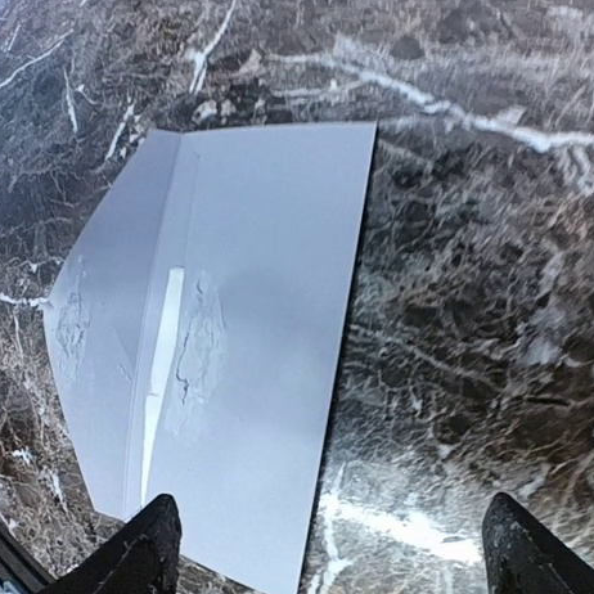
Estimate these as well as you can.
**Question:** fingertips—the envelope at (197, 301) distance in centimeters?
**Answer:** Approximately 13.6 cm

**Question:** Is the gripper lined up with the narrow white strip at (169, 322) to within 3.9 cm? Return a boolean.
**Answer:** False

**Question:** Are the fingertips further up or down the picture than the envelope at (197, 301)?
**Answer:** Down

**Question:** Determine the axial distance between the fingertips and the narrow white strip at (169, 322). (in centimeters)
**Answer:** Approximately 12.0 cm

